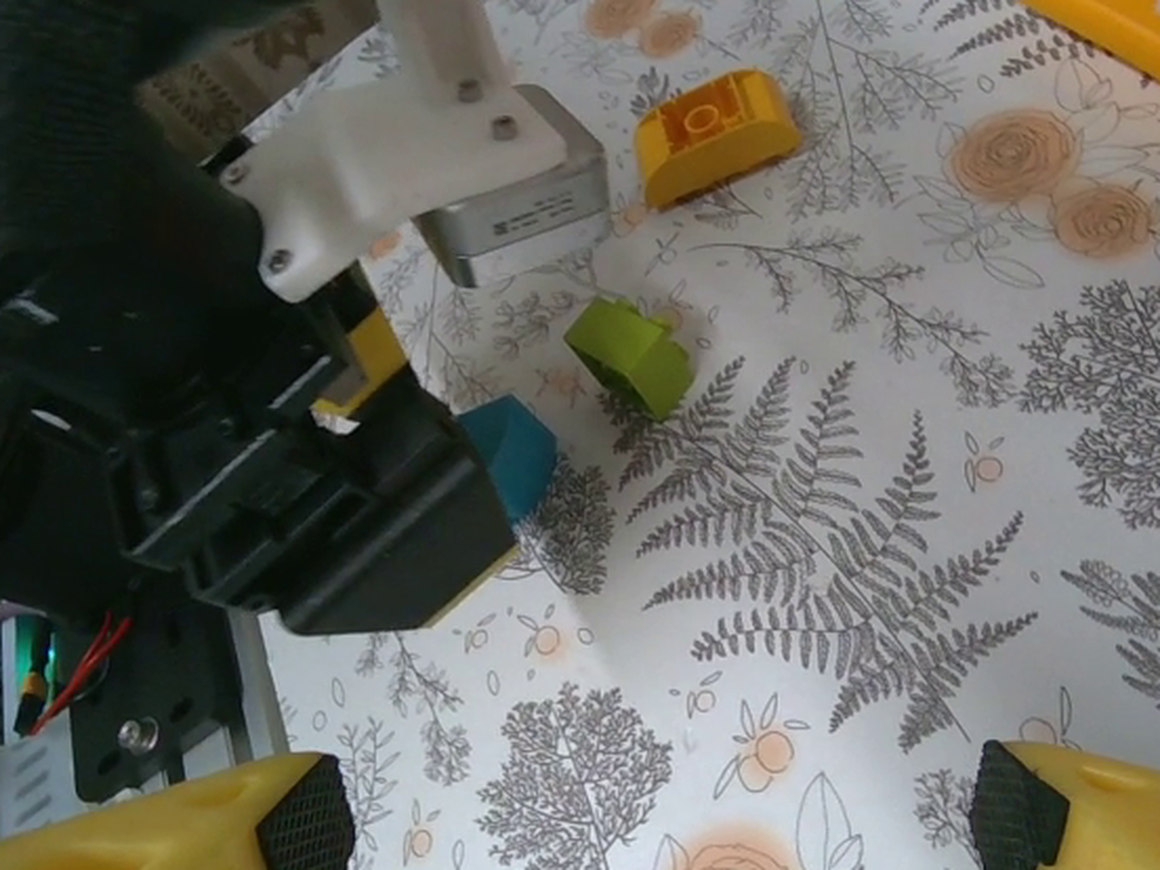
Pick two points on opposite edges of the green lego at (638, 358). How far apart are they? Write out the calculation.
Real size ≈ 4.4 cm
Endpoints: (581, 313), (685, 396)
Apparent size = sqrt((685 - 581)^2 + (396 - 313)^2) = 133 px
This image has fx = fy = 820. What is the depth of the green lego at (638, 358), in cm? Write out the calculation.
Depth = focal length * real size / apparent size = 820 * 4.4 / 133 = 27.1 cm
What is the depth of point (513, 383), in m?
0.317
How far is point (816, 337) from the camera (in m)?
0.274
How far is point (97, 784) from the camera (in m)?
0.298
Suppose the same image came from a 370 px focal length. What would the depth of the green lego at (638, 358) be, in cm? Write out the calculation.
Depth = focal length * real size / apparent size = 370 * 4.4 / 133 = 12.2 cm
